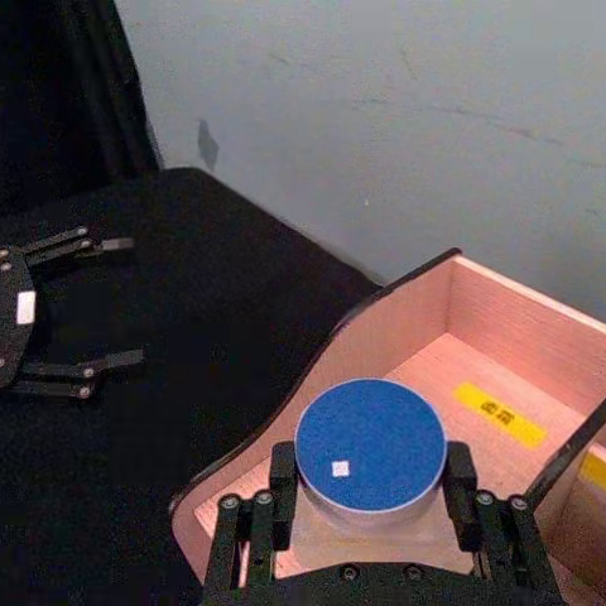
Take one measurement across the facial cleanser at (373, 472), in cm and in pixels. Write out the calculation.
True size ~ 4.0 cm
Endpoints: (301, 473), (441, 472)
Size in the image = sqrt((441 - 301)**2 + (473 - 472)**2) = 140 px
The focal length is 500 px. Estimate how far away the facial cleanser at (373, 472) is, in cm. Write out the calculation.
Distance = focal length * true size / size in the image = 500 * 4.0 / 140 = 14.3 cm
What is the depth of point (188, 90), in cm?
67.7
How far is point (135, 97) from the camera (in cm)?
83.3
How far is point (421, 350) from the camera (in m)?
0.293
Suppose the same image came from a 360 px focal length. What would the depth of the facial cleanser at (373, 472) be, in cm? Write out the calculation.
Distance = focal length * true size / size in the image = 360 * 4.0 / 140 = 10.3 cm
